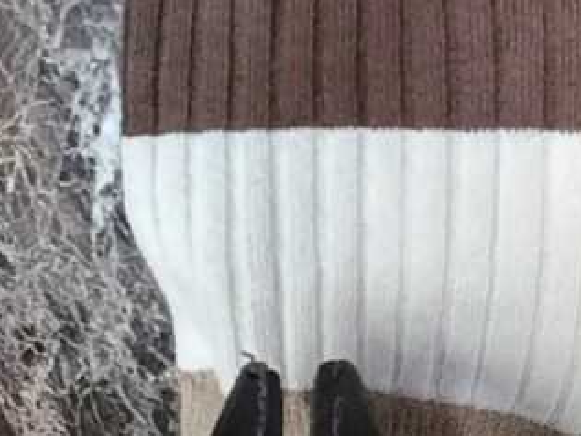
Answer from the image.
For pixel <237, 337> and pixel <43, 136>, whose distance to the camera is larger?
pixel <43, 136>
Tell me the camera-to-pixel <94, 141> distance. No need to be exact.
about 5 in
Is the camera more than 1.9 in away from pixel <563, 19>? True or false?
true
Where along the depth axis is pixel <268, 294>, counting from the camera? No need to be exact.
about 4 in
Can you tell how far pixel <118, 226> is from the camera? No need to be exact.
about 5 in
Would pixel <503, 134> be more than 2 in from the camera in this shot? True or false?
true
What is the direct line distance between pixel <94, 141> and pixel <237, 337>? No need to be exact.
about 2 in
